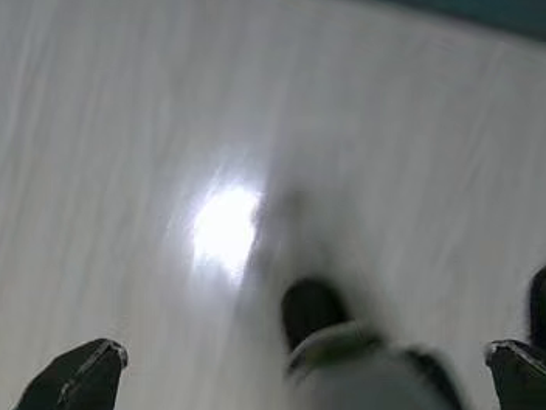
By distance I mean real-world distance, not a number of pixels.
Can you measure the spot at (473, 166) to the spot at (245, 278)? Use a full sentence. The straight-line distance between the spot at (473, 166) and the spot at (245, 278) is 25.5cm.
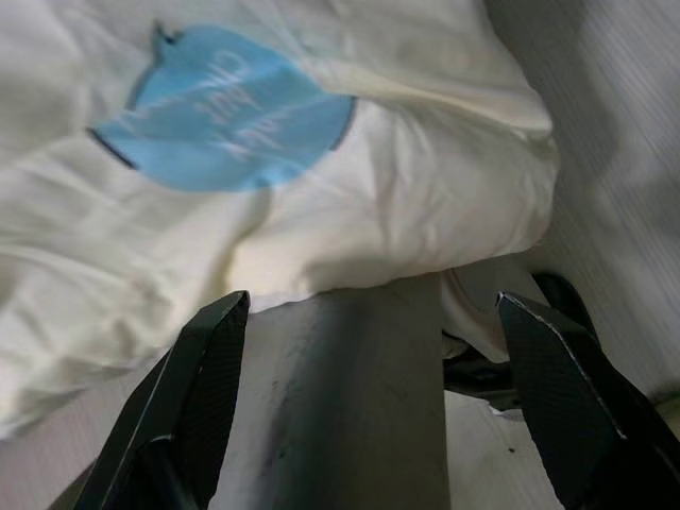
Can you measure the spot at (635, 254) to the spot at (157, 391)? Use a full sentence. The straight-line distance between the spot at (635, 254) and the spot at (157, 391) is 52.8cm.
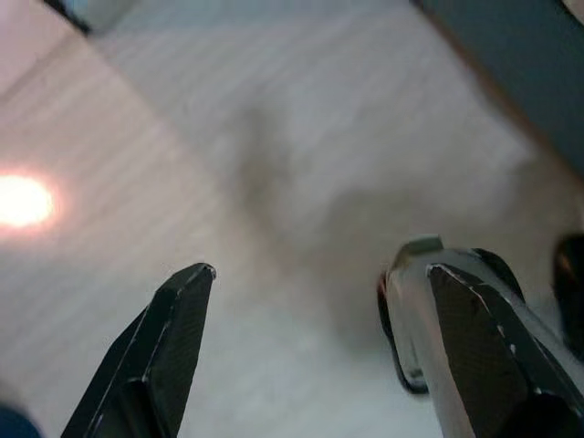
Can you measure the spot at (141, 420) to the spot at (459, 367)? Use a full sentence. The straight-line distance between the spot at (141, 420) and the spot at (459, 367) is 7.8cm.
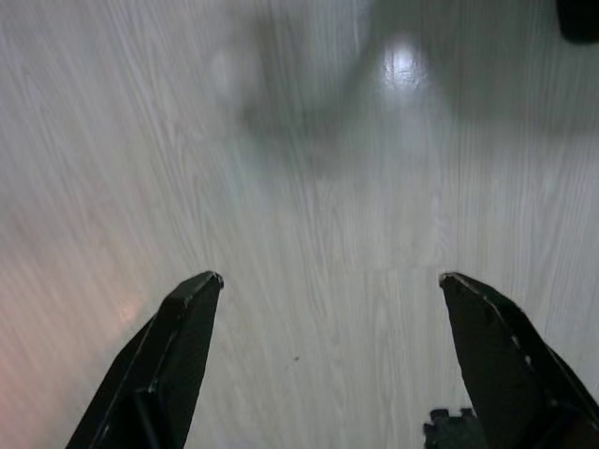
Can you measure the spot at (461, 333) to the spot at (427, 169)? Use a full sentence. The straight-line distance between the spot at (461, 333) and the spot at (427, 169) is 34.1cm.
